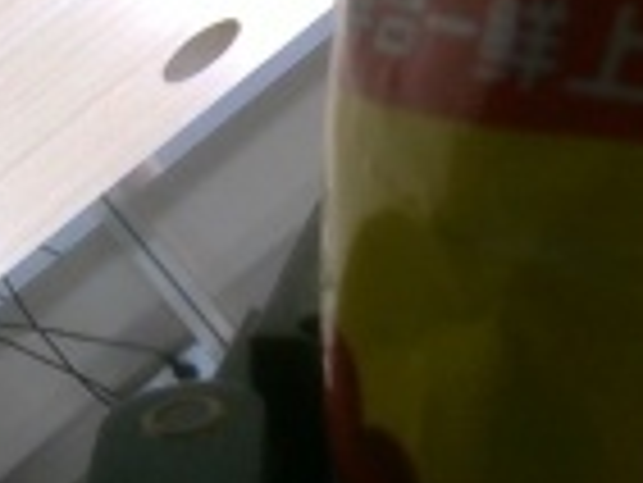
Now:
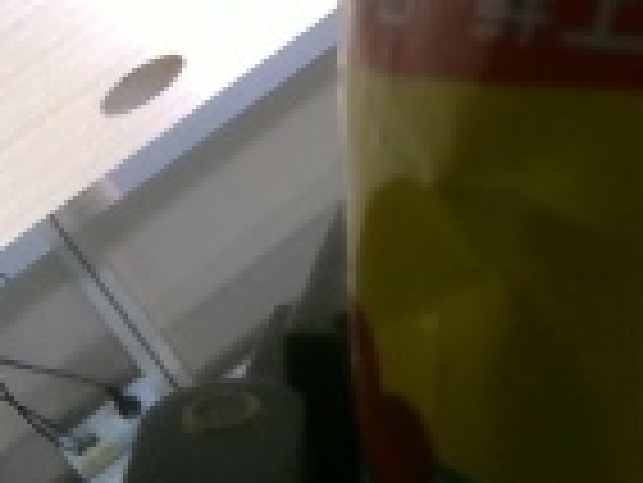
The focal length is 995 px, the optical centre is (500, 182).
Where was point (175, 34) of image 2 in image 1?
[227, 1]
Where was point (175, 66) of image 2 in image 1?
[231, 30]
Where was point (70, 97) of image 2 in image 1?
[134, 66]
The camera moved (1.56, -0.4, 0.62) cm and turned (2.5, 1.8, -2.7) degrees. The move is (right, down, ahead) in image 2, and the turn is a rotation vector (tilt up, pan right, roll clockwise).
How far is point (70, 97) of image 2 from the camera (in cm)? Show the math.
Same point in image 1: (134, 66)
Lens distortion: small
Corrected for the turn = (134, 66) rotated by (-2.5, -1.8, 2.7) degrees = (105, 91)
Shift in x = 105 − 70 = 35 px
Pixels from centre = 105 − 500 = -395 px
Depth = (focal length × move right − pixels from centre × move ahead) ÷ shift = (995 × 1.56 − (-395) × 0.62) ÷ 35 = (1552.2 − (-244.9)) ÷ 35 = 1797.1 ÷ 35 = 51.3 cm
